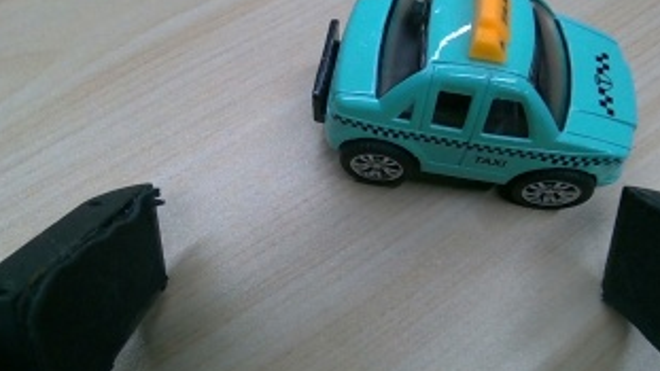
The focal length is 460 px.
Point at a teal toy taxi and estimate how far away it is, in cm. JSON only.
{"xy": [480, 85], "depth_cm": 8.5}
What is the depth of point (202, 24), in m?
0.130
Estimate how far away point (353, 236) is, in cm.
10.3
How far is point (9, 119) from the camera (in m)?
0.116
